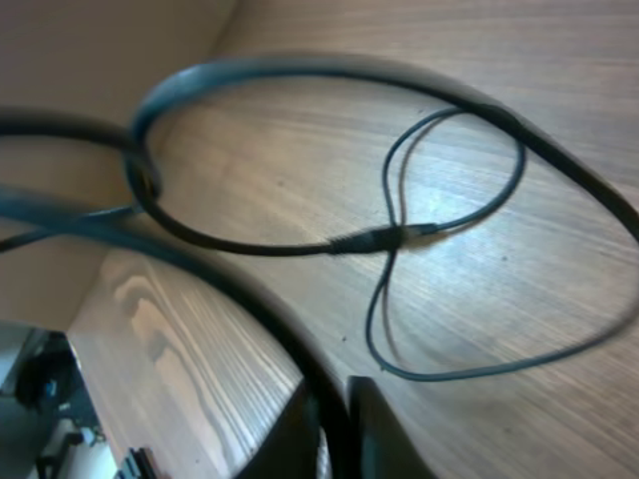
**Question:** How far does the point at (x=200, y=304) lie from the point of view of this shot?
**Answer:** Around 591mm.

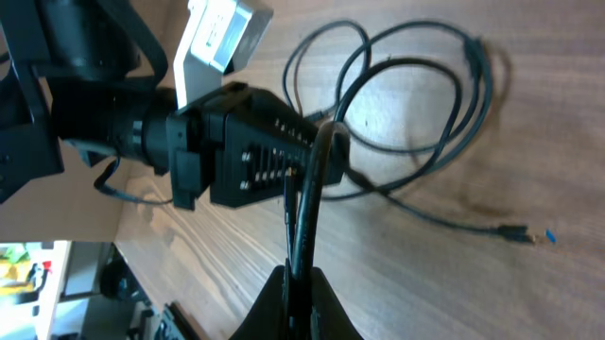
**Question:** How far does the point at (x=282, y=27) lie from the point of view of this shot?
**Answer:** Around 475mm.

